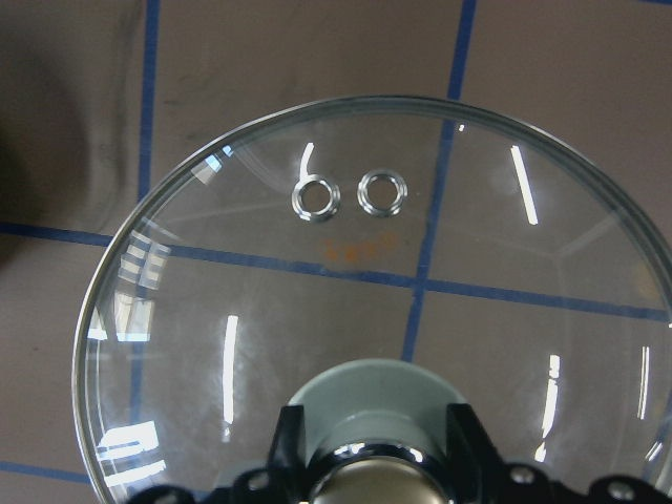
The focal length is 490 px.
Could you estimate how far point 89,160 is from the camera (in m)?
0.401

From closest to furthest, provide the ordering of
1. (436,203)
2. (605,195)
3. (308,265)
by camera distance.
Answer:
1. (605,195)
2. (436,203)
3. (308,265)

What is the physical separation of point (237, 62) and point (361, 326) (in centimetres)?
23.0

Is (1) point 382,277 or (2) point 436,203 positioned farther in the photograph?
(1) point 382,277

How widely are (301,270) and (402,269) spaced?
0.263ft

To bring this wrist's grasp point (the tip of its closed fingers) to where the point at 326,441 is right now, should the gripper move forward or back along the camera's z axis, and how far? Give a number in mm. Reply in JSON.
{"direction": "back", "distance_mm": 19}

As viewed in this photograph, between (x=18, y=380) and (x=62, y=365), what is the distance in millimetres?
48

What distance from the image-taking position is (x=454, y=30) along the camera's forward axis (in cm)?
36.8

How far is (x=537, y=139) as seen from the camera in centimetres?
18.7

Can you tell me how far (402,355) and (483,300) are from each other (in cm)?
8.1

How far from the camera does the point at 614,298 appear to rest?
36.5cm

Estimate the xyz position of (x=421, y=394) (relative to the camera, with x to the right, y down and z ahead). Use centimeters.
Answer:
(2.5, 4.6, 15.3)

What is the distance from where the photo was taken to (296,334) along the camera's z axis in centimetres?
37.0

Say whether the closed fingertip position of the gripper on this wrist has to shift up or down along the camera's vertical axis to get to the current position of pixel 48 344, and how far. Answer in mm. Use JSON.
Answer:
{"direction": "down", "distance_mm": 27}

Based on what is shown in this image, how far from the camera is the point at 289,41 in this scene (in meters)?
0.375

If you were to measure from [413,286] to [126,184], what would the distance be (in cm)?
25.2

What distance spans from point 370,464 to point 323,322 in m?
0.252

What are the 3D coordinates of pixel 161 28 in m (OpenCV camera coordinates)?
(-0.141, -0.171, 0.377)

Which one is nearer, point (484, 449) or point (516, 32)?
point (484, 449)

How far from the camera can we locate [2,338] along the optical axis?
44.0 centimetres

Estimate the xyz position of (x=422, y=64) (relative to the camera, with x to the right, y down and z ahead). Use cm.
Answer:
(6.2, -14.2, 37.4)

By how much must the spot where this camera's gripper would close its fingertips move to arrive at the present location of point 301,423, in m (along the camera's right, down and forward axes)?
(-0.023, -0.009, -0.019)

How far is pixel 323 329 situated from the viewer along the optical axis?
378 millimetres

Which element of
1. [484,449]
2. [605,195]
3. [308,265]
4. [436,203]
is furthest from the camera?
[308,265]

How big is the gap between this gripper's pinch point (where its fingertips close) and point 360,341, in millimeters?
227

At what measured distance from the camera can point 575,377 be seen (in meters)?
0.381

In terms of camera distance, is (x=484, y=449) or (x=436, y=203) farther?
(x=436, y=203)
